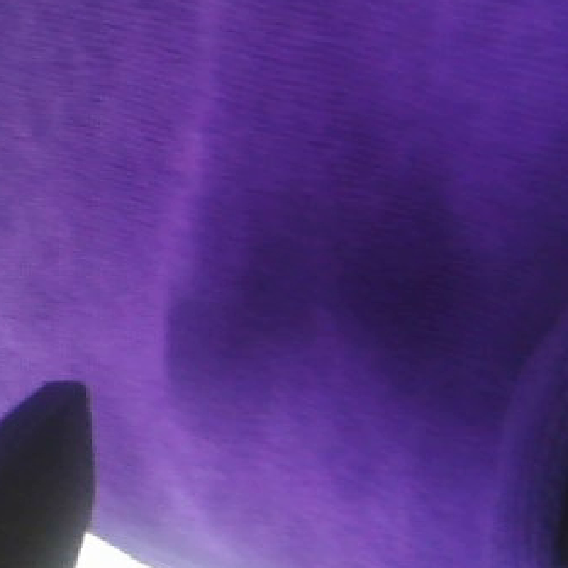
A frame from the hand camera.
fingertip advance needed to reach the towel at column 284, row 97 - 1.0 cm
